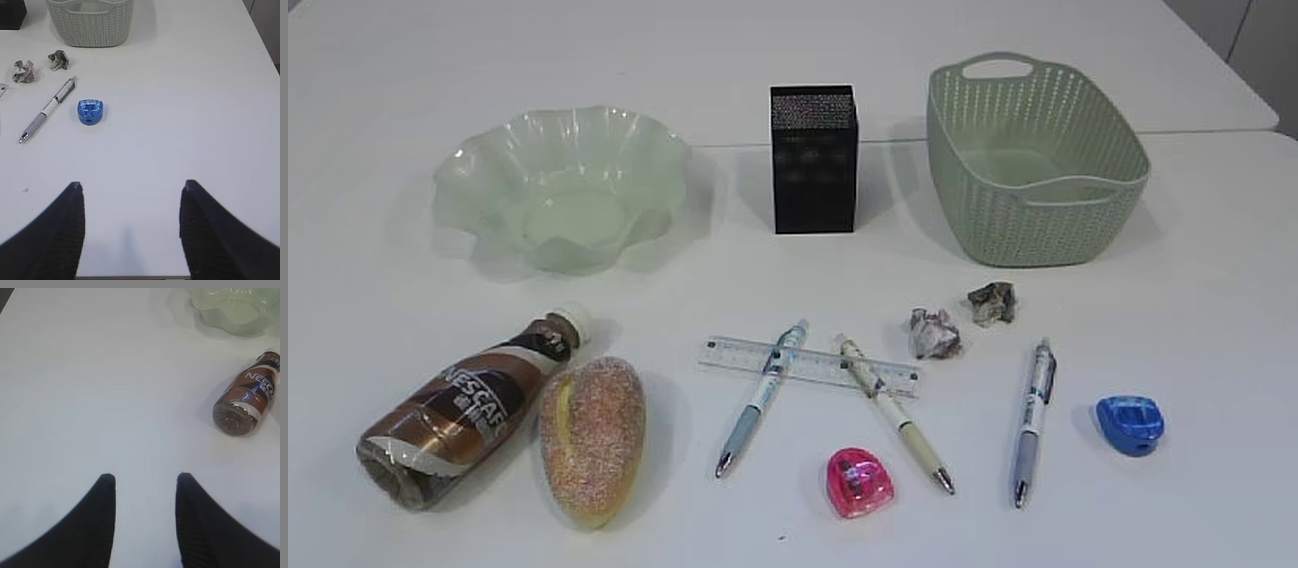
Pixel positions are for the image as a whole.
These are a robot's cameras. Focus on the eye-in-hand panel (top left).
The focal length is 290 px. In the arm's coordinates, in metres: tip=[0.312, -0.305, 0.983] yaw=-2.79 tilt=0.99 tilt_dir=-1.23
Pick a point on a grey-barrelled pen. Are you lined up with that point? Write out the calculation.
Grey-barrelled pen: at (46, 109)
Spot straight below the gripper: (125, 263)
Error right in the picture: about -0.116 m
Error up in the picture: about 0.214 m
Picture right, in the arm's axes = (cos(yaw), sin(yaw)) = (cos(-2.79), sin(-2.79)) = (-0.939, -0.344)
Picture up, in the arm's axes = (-sin(yaw), cos(yaw)) = (0.344, -0.939)
Move = error right * picture right + error up * picture up = -0.116 * (-0.939, -0.344) + 0.214 * (0.344, -0.939) = (0.183, -0.161) m
Goal = tip + move = (0.312, -0.305) + (0.183, -0.161) = (0.495, -0.466) m
Length of the move = sqrt(0.183^2 + (-0.161)^2) = 0.244 m
Lined up (within 0.02 m)? 0.244 >= 0.02, so no
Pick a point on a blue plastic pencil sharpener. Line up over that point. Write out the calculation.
Blue plastic pencil sharpener: at (90, 111)
Spot straight below the gripper: (125, 263)
Error right in the picture: about -0.050 m
Error up in the picture: about 0.203 m
Picture right, in the arm's axes = (cos(yaw), sin(yaw)) = (cos(-2.79), sin(-2.79)) = (-0.939, -0.344)
Picture up, in the arm's axes = (-sin(yaw), cos(yaw)) = (0.344, -0.939)
Move = error right * picture right + error up * picture up = -0.050 * (-0.939, -0.344) + 0.203 * (0.344, -0.939) = (0.117, -0.173) m
Goal = tip + move = (0.312, -0.305) + (0.117, -0.173) = (0.429, -0.478) m
Length of the move = sqrt(0.117^2 + (-0.173)^2) = 0.209 m
Lined up before moving (within 0.02 m)? 0.209 >= 0.02, so no
